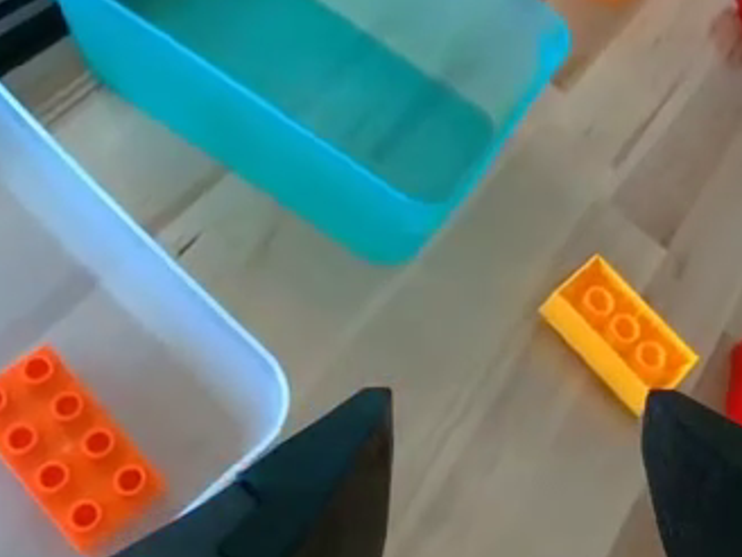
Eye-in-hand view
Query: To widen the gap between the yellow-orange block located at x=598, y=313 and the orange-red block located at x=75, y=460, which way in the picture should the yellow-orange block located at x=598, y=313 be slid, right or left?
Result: right
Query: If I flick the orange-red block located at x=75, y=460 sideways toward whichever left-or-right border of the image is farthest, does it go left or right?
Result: right
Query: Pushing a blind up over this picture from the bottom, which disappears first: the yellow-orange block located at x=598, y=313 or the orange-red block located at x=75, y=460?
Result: the orange-red block
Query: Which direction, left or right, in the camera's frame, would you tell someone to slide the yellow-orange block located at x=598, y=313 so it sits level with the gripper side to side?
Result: left
